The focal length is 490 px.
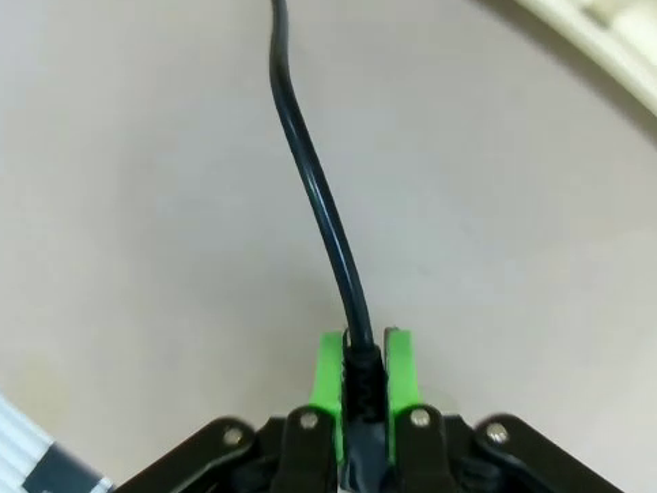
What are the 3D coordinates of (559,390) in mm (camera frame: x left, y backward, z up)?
(-158, -304, -101)

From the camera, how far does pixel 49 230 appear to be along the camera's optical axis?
0.924 ft

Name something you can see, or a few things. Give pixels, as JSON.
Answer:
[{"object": "cable", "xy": [305, 164]}]

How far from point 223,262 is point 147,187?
66 mm

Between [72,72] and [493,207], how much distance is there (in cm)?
29.0

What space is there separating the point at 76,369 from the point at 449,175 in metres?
0.269

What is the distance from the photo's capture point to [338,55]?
29.3cm

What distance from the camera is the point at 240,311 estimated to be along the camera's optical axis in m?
0.290

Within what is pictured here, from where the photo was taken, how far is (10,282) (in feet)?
0.917

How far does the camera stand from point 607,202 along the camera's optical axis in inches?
12.02

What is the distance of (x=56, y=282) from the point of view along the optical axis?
11.11 inches

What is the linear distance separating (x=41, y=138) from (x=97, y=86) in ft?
0.167

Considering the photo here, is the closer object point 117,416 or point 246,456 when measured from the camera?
point 246,456

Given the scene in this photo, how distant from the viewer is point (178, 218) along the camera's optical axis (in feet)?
0.944

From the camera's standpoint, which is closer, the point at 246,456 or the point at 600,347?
the point at 246,456

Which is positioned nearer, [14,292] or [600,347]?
[14,292]

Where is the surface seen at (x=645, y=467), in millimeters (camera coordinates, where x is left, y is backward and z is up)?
(-252, -310, -182)

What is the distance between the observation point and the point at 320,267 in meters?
0.293
